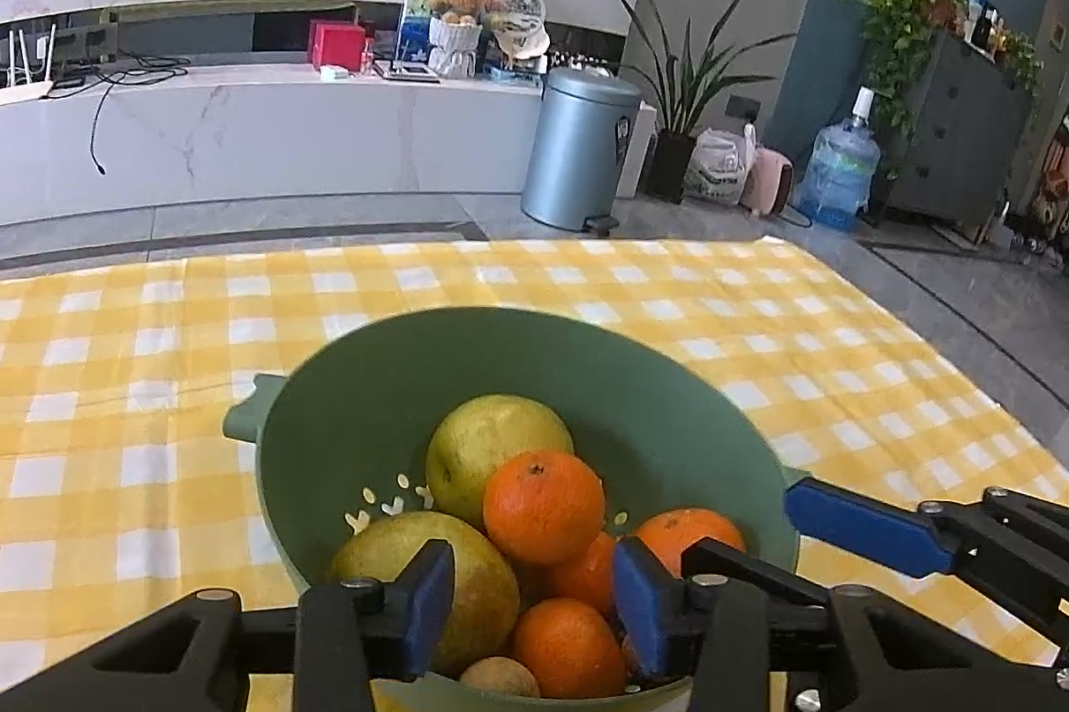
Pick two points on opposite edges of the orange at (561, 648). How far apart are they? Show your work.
Physical size ≈ 3.7 cm
Edges: (513, 648), (619, 648)
Size in pixels = 619 − 513 = 106 px
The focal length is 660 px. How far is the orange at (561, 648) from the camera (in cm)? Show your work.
Distance = focal length × physical size ÷ size in pixels = 660 × 3.7 ÷ 106 = 23.0 cm
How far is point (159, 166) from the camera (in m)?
1.308
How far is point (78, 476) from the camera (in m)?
0.263
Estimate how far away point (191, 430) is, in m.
0.307
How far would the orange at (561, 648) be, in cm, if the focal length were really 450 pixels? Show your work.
Distance = focal length × physical size ÷ size in pixels = 450 × 3.7 ÷ 106 = 15.7 cm
